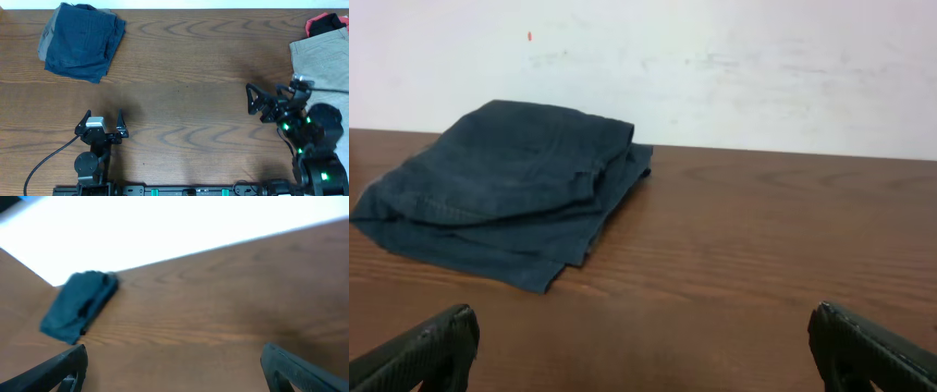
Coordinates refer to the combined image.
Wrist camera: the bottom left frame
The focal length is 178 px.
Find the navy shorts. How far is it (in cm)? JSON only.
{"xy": [79, 307], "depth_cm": 61.7}
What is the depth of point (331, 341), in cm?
31.4
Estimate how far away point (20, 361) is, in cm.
67.6
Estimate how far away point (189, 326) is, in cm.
45.7
